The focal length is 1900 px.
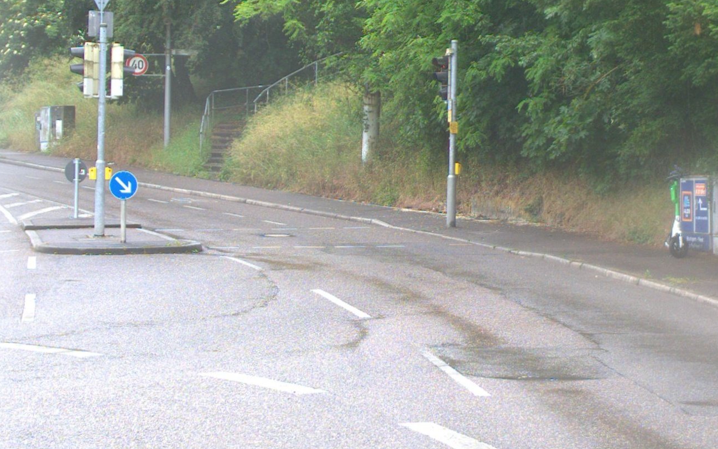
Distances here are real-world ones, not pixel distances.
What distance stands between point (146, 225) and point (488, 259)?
7.87 m

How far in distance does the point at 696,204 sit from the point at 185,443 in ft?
54.6

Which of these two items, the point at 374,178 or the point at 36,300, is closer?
the point at 36,300

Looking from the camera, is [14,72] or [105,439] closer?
[105,439]

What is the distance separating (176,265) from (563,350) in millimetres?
10049

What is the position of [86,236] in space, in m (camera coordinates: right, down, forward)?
(-4.40, 0.19, 30.70)

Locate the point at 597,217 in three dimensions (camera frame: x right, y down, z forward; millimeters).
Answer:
(4150, -125, 32887)

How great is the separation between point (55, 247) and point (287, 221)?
8.37 m

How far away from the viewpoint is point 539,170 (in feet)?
118

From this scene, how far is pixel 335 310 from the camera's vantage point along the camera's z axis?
64.2 feet

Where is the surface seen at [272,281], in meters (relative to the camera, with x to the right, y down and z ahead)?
(-1.03, 0.68, 22.81)

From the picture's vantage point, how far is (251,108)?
54.5 metres

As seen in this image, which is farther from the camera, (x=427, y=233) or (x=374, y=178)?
(x=374, y=178)

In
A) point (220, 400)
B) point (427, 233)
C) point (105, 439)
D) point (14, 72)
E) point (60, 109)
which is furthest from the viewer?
point (14, 72)

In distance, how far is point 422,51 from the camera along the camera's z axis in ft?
119

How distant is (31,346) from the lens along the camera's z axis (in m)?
16.1

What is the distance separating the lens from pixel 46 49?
6852 cm

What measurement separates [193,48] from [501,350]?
37.2 metres

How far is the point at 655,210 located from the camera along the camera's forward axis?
30.4 meters

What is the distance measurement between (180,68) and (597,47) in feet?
86.0

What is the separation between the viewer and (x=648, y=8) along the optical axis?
25422mm

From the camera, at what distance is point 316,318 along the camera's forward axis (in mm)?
18626

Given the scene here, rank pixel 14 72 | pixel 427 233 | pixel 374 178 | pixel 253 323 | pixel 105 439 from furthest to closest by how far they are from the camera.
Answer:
pixel 14 72 → pixel 374 178 → pixel 427 233 → pixel 253 323 → pixel 105 439
